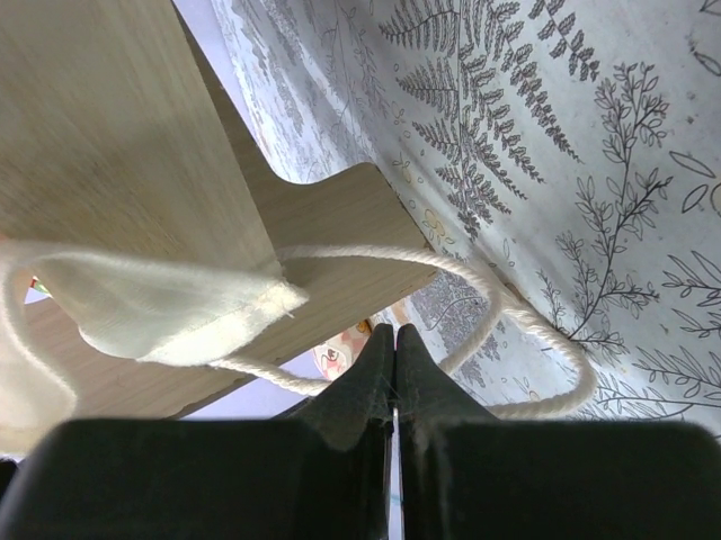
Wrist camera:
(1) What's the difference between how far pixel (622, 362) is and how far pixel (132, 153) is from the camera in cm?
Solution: 3.2 cm
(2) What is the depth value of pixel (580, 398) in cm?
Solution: 15.9 cm
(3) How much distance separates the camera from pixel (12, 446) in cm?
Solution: 10.0 cm
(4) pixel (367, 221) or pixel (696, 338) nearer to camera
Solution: pixel (696, 338)
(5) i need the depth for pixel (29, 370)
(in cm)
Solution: 10.6 cm
